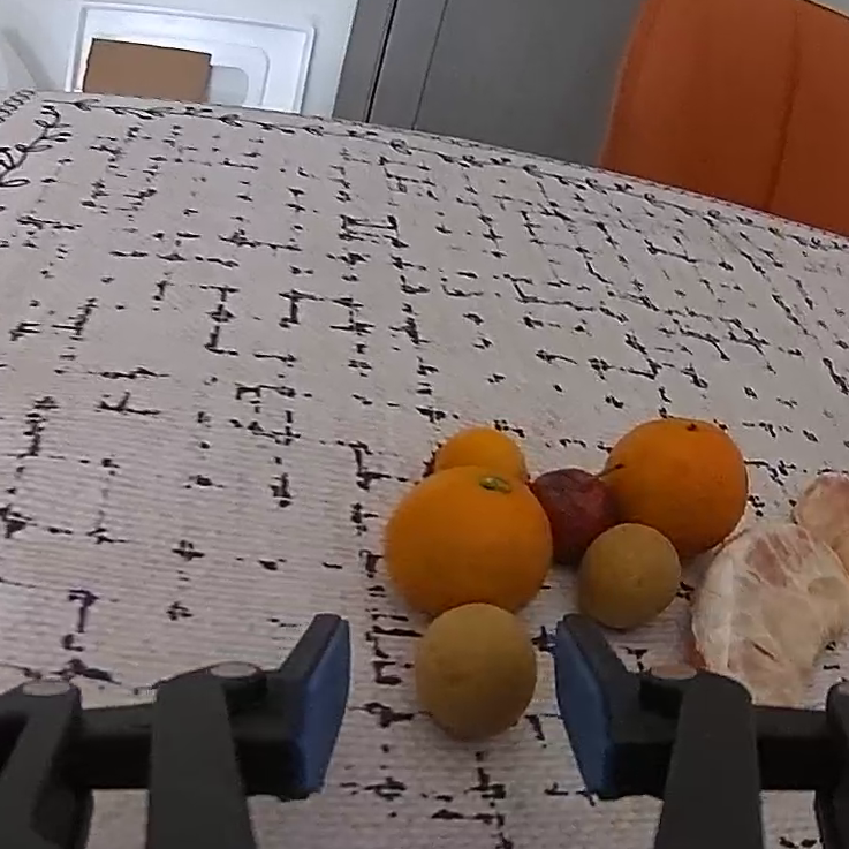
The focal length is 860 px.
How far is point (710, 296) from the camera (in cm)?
39.8
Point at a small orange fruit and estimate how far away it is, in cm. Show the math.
Pixel: (468, 538)
Opposite edges: (383, 543), (550, 538)
Size in the image = √((550 − 383)² + (543 − 538)²) = 167 px
Real size ≈ 3.8 cm
Distance = focal length × real size ÷ size in the image = 860 × 3.8 ÷ 167 = 19.6 cm
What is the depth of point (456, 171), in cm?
44.9
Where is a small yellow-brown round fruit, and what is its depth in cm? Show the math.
Pixel: (475, 658)
Opposite edges: (415, 672), (536, 672)
Size in the image = 536 − 415 = 121 px
Real size ≈ 2.5 cm
Distance = focal length × real size ÷ size in the image = 860 × 2.5 ÷ 121 = 17.8 cm
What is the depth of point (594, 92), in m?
1.67
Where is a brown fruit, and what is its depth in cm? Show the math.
Pixel: (577, 507)
Opposite edges: (564, 469), (589, 543)
Size in the image = √((589 − 564)² + (543 − 469)²) = 78 px
Real size ≈ 2.1 cm
Distance = focal length × real size ÷ size in the image = 860 × 2.1 ÷ 78 = 23.2 cm
